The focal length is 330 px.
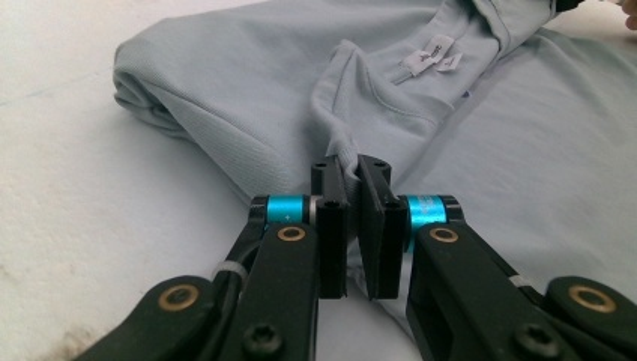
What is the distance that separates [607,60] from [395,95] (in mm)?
241

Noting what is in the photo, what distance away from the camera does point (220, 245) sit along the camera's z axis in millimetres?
130

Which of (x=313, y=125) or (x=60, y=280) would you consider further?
(x=313, y=125)

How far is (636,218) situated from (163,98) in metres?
0.245

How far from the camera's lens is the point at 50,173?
137 mm

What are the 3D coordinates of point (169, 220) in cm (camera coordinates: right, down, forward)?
(-6.1, 1.7, 13.3)

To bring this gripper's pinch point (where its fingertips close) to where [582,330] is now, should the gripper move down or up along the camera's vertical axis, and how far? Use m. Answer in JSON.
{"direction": "down", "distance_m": 0.017}

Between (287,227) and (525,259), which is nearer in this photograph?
(287,227)

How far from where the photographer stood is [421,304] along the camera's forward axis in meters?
0.074

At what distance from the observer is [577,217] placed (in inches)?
6.64

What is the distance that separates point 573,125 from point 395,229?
0.216 m

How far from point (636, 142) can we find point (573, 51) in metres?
0.106

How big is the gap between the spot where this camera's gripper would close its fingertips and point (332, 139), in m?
0.027

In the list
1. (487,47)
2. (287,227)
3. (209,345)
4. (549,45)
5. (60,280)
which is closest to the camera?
(209,345)

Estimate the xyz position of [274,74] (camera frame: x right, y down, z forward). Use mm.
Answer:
(-23, -55, 172)

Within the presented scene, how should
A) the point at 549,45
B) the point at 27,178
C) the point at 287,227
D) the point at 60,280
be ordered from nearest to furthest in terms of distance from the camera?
the point at 287,227, the point at 60,280, the point at 27,178, the point at 549,45

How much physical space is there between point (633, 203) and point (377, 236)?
7.51 inches

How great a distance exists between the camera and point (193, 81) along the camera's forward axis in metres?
0.142

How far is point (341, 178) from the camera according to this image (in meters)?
0.098

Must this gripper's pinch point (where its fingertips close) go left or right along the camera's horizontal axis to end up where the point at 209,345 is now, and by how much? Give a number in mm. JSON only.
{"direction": "left", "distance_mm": 28}

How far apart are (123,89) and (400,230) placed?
13.7cm

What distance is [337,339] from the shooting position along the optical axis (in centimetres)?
11.6

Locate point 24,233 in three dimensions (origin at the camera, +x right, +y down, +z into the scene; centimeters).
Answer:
(-10.9, 2.0, 12.0)

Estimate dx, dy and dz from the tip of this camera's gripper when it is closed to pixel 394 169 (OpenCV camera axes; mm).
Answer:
(26, -12, 44)

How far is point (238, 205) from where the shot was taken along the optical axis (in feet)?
0.470

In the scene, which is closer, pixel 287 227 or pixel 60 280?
pixel 287 227

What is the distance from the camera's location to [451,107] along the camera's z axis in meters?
0.192
